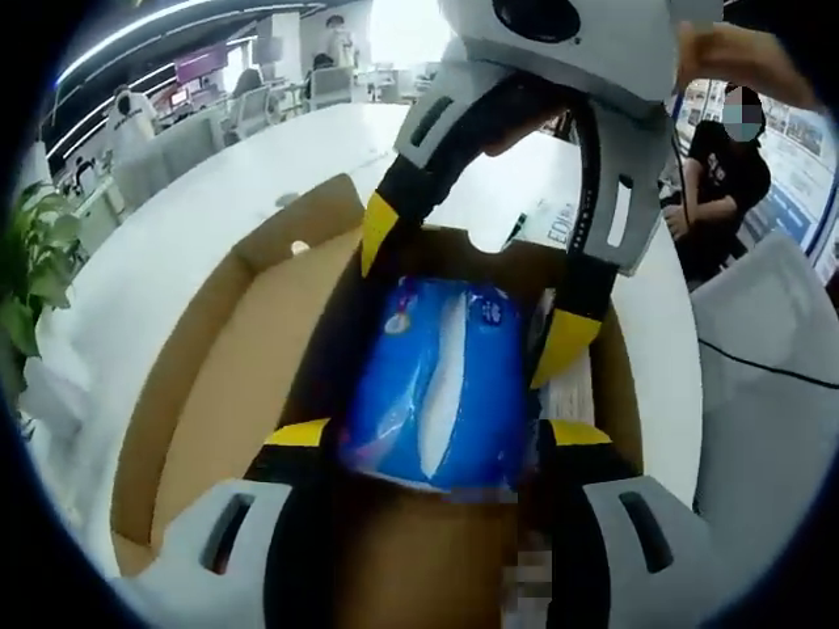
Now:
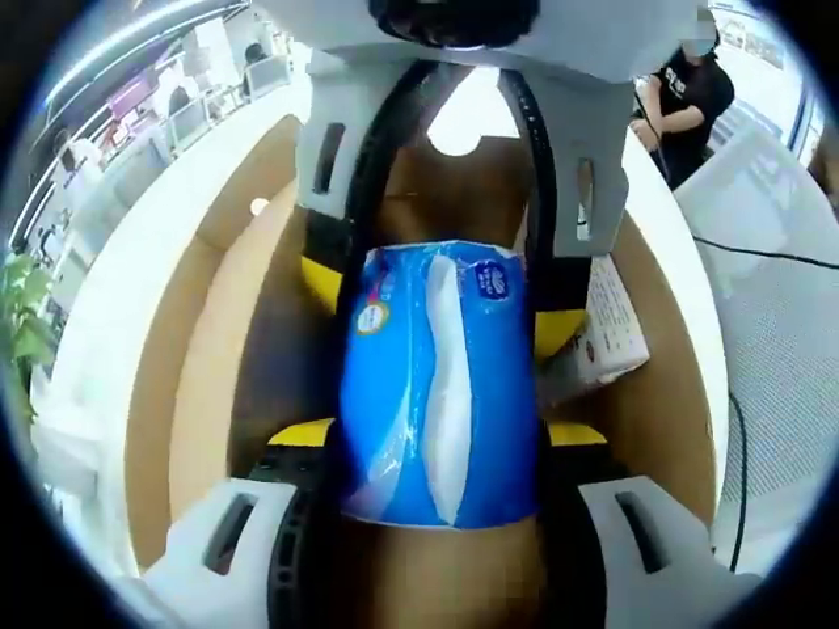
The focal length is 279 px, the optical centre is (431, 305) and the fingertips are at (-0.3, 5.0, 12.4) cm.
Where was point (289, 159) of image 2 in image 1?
[337, 215]
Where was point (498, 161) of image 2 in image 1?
[520, 260]
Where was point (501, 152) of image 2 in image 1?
[525, 254]
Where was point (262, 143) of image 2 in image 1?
[316, 191]
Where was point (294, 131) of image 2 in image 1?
[345, 189]
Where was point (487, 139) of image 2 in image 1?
[517, 243]
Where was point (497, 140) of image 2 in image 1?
[525, 245]
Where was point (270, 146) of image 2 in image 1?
[323, 195]
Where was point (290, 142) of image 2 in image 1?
[341, 199]
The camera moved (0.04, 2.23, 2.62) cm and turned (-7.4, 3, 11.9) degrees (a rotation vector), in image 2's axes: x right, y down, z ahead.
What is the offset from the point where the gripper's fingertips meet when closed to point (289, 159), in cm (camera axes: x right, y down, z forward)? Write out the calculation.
Match in image 1: (337, 215)
Lens distortion: too large to triangulate
Depth by eye ≈ 14.6 cm
Right of the camera ≈ -9.3 cm
Down from the camera ≈ -9.5 cm
From the fingertips = (right, down, depth) − fingertips = (-9.3, -9.5, 14.6) − (-0.3, 5.0, 12.4) = (-9.0, -14.5, 2.2) cm
Between the fingers? no
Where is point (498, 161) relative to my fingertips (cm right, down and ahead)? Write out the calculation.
Match in image 1: (520, 260)
Lens distortion: too large to triangulate
Depth by eye ≈ 14.6 cm
Right of the camera ≈ 4.0 cm
Down from the camera ≈ -8.5 cm
From the fingertips = (right, down, depth) − fingertips = (4.0, -8.5, 14.6) − (-0.3, 5.0, 12.4) = (4.3, -13.5, 2.2) cm
Between the fingers? no
